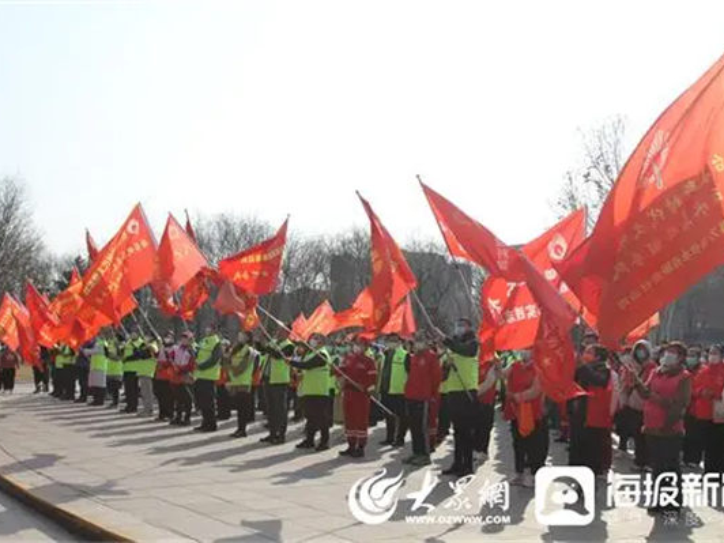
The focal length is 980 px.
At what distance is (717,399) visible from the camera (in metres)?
13.6

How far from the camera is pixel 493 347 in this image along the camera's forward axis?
1276 centimetres

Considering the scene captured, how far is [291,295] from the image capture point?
262ft

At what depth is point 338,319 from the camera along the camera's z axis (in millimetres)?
20473

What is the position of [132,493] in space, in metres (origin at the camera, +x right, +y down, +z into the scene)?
(-2.57, 2.49, 10.99)

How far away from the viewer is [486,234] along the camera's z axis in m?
11.8

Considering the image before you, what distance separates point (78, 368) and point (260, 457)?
1531 centimetres

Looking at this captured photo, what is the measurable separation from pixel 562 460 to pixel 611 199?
7.47 m

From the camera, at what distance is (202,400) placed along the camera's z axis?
1912 centimetres

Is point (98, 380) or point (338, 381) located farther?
point (98, 380)

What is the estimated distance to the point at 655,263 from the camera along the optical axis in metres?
8.62

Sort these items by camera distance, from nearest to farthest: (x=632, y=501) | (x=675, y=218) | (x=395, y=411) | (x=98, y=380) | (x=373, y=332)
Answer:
(x=675, y=218) → (x=632, y=501) → (x=373, y=332) → (x=395, y=411) → (x=98, y=380)

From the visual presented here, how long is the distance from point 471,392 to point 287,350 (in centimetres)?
491

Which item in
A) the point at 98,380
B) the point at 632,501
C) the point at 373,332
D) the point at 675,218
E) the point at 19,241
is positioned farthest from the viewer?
the point at 19,241

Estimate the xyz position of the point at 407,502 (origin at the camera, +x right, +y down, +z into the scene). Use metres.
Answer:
(0.51, 2.58, 10.91)

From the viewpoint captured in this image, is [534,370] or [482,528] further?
[534,370]

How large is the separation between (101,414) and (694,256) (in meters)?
17.3

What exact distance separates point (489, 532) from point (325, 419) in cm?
708

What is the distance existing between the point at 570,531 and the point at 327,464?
536 centimetres

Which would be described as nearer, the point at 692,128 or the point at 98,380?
the point at 692,128

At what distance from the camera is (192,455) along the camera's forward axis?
14909 millimetres

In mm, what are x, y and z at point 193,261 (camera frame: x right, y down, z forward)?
(-3128, -177, 18257)

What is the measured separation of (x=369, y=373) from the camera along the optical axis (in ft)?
51.3
